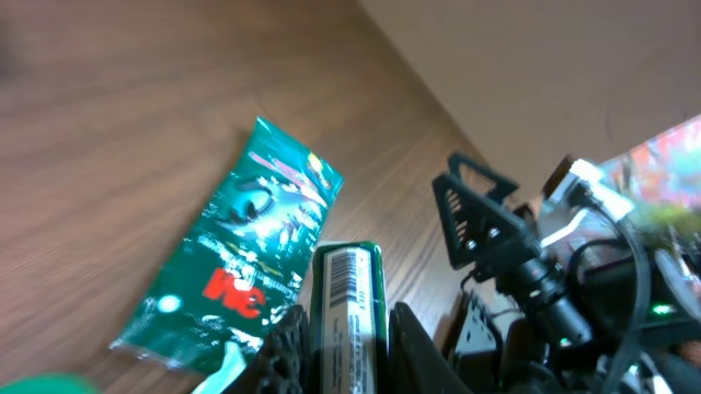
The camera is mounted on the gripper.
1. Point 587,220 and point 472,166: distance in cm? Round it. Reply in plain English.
A straight line from point 587,220 to point 472,166 would be 12 cm long.
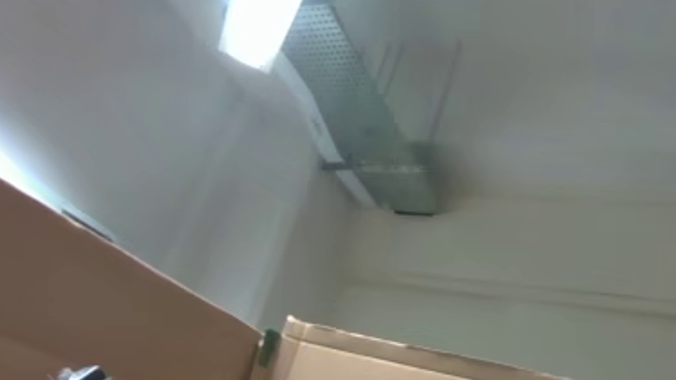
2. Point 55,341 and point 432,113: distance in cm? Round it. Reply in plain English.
A straight line from point 55,341 to point 432,113 would be 236 cm long.
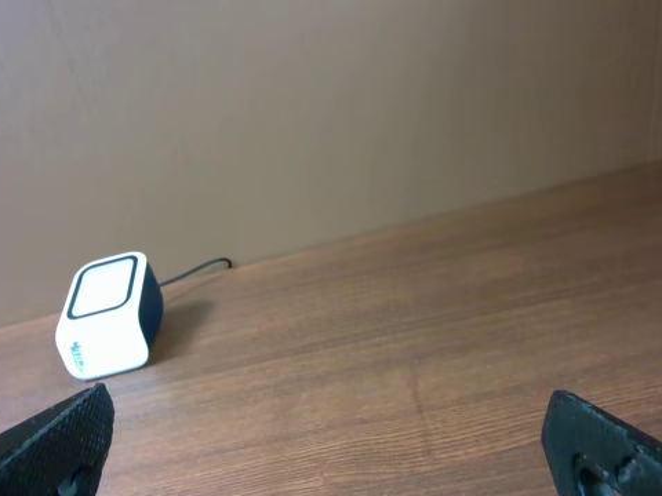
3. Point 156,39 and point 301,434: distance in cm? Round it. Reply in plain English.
A straight line from point 156,39 to point 301,434 would be 45 cm long.
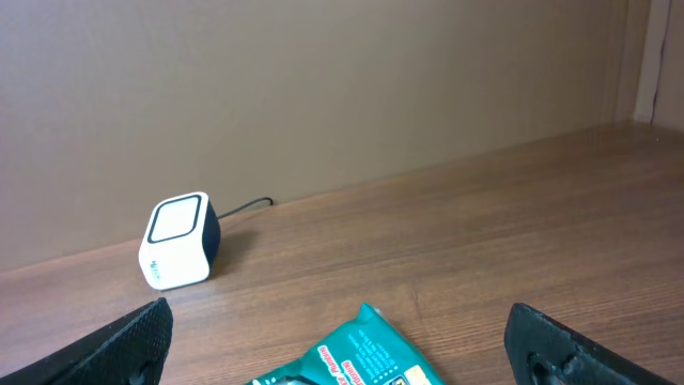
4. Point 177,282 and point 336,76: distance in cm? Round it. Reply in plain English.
A straight line from point 177,282 to point 336,76 would be 38 cm long.
